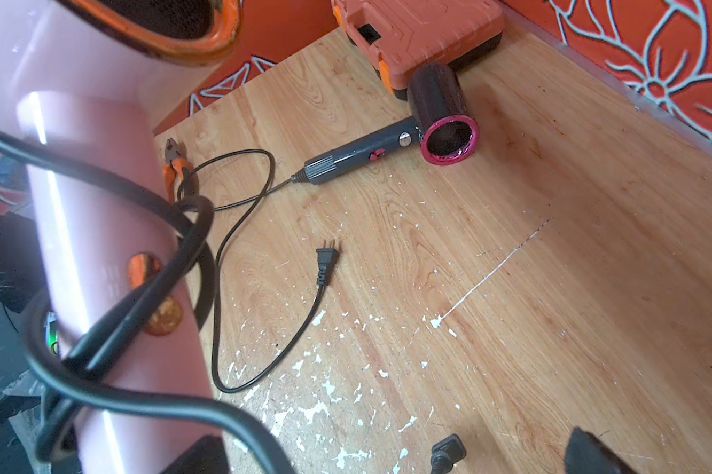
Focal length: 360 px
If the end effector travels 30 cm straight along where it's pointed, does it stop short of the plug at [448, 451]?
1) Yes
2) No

2) No

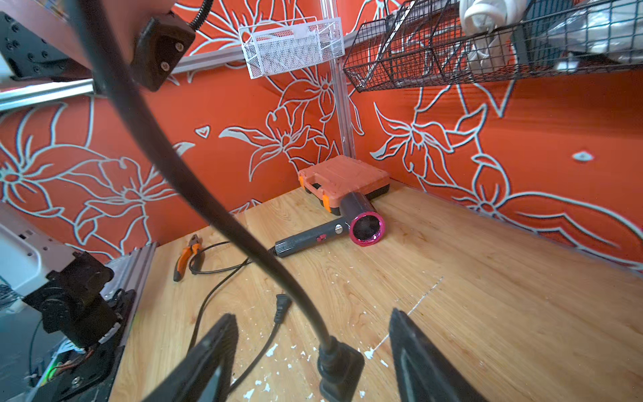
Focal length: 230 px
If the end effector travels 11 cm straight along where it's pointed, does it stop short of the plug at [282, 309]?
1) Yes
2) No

1) Yes

